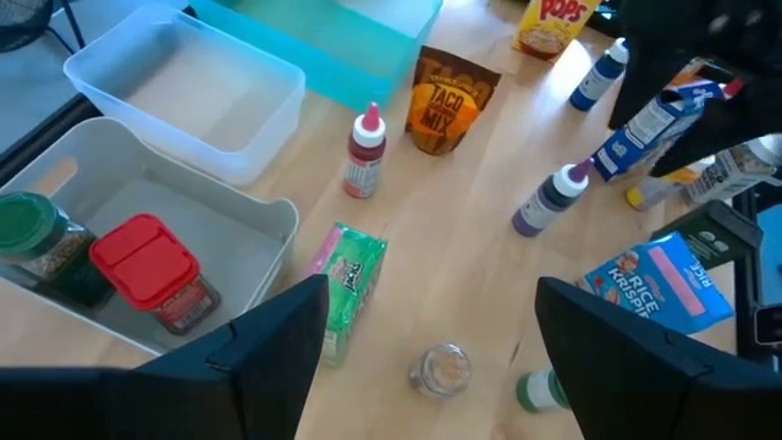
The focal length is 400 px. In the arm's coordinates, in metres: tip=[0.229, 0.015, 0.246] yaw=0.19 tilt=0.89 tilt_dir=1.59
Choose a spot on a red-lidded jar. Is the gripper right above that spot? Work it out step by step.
Red-lidded jar: pixel (154, 269)
Going straight down, the gripper lands at: (343, 398)
Gap right in the picture ≈ -0.141 m
Gap up in the picture ≈ 0.068 m
Picture right, in the arm's axes = (cos(yaw), sin(yaw)) = (cos(0.19), sin(0.19)) = (0.982, 0.189)
Picture up, in the arm's axes = (-sin(yaw), cos(yaw)) = (-0.189, 0.982)
Move = gap right × picture right + gap up × picture up = -0.141 × (0.982, 0.189) + 0.068 × (-0.189, 0.982) = (-0.151, 0.040) m
Target = tip + move = (0.229, 0.015) + (-0.151, 0.040) = (0.078, 0.055) m
Distance to move = √((-0.151)² + 0.040²) = 0.156 m
Lined up (within 0.02 m)? 0.156 ≥ 0.02, so no
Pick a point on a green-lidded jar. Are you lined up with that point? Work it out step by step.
Green-lidded jar: pixel (44, 245)
Going straight down, the gripper lands at: (343, 398)
Gap right in the picture ≈ -0.198 m
Gap up in the picture ≈ 0.070 m
Picture right, in the arm's axes = (cos(yaw), sin(yaw)) = (cos(0.19), sin(0.19)) = (0.982, 0.189)
Picture up, in the arm's axes = (-sin(yaw), cos(yaw)) = (-0.189, 0.982)
Move = gap right × picture right + gap up × picture up = -0.198 × (0.982, 0.189) + 0.070 × (-0.189, 0.982) = (-0.208, 0.031) m
Target = tip + move = (0.229, 0.015) + (-0.208, 0.031) = (0.021, 0.046) m
Distance to move = √((-0.208)² + 0.031²) = 0.210 m
Lined up (within 0.02 m)? 0.210 ≥ 0.02, so no
